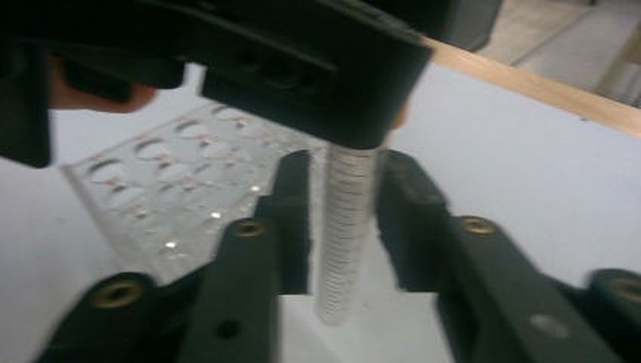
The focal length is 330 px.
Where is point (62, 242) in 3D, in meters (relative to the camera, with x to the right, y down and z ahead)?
(-0.168, 0.040, 0.212)

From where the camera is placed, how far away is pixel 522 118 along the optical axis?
0.309m

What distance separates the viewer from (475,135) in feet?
0.957

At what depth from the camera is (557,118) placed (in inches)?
12.15

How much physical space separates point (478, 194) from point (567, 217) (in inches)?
2.35

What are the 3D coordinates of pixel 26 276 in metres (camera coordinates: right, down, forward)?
(-0.176, 0.057, 0.196)

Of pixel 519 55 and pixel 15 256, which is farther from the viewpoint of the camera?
pixel 519 55

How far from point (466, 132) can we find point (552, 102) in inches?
6.16

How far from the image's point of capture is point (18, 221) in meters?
0.223

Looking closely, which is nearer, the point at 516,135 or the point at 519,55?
the point at 516,135

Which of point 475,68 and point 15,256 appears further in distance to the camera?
point 475,68

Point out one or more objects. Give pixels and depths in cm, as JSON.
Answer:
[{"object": "centrifuge tube", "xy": [346, 250], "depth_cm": 9.9}]

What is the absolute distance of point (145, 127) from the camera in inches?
11.76

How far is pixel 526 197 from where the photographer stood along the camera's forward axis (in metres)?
0.241

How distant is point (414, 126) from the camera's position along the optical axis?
30.1cm

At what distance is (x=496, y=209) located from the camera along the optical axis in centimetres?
23.4

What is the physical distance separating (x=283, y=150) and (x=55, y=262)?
162 mm

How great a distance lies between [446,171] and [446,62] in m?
0.237
